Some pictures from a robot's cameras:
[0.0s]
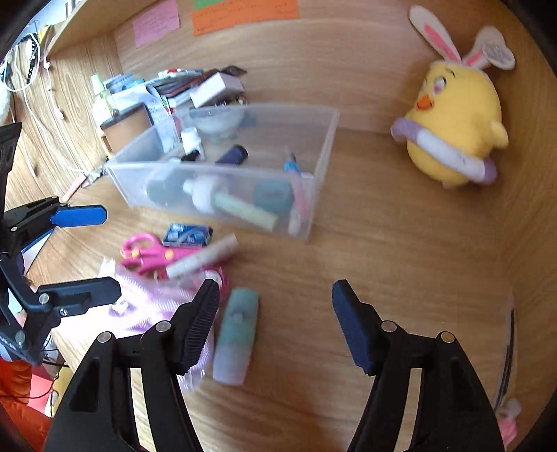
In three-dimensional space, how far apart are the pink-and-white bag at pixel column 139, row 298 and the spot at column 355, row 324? 15.0 cm.
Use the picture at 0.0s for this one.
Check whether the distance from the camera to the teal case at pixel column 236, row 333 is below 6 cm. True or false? False.
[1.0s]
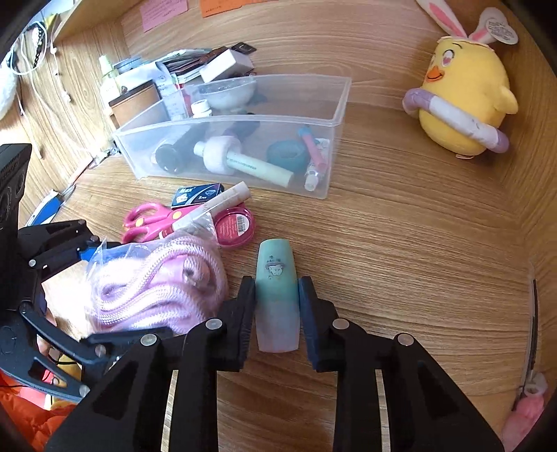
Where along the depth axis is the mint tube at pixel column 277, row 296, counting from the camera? 11.0 cm.
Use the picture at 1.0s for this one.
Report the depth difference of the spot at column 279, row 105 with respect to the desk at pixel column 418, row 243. 12.8 cm.
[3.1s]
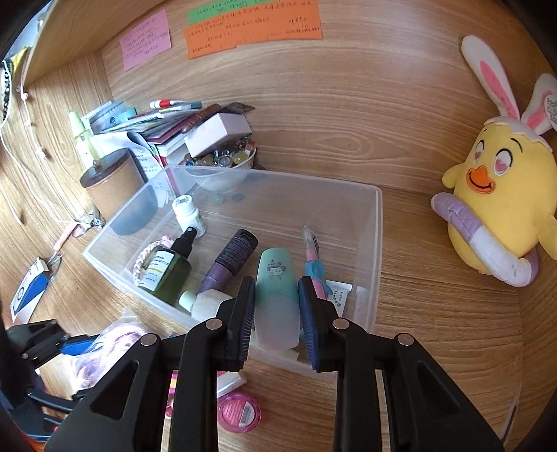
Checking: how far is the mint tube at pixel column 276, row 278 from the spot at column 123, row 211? 19.3 cm.
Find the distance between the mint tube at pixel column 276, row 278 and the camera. 11.9 cm.
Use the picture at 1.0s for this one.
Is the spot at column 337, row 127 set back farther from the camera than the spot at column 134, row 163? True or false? False.
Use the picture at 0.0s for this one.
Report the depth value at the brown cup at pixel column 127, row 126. 25.8 cm.
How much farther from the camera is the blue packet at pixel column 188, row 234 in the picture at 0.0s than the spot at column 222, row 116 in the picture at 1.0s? 6.1 cm.
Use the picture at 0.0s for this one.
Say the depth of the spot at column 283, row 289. 16.5 cm.
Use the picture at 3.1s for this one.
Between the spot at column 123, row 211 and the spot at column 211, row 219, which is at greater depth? The spot at column 211, row 219.
